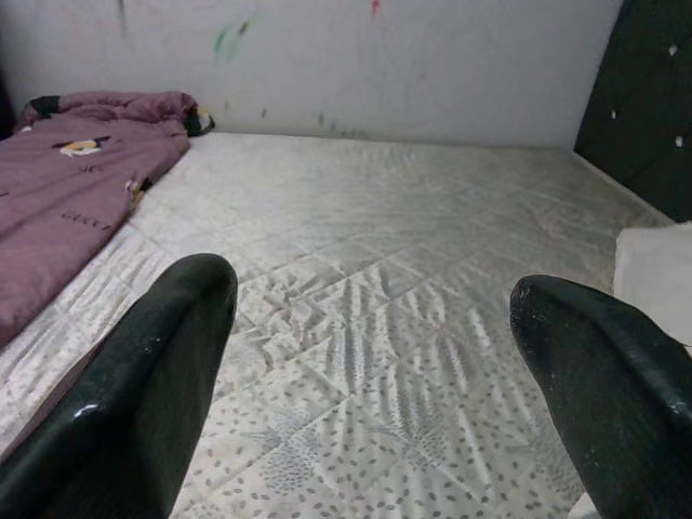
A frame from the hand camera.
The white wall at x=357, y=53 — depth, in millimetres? 1234 millimetres from the camera.
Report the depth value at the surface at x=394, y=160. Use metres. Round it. It's about 1.20 metres away.
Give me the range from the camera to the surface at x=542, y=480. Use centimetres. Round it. Its depth is about 43 centimetres.
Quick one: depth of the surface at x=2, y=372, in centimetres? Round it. The surface at x=2, y=372 sits about 52 centimetres away.
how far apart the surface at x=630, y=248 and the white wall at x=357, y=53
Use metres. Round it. I get 0.88 metres.
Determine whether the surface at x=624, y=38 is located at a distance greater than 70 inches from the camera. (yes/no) No
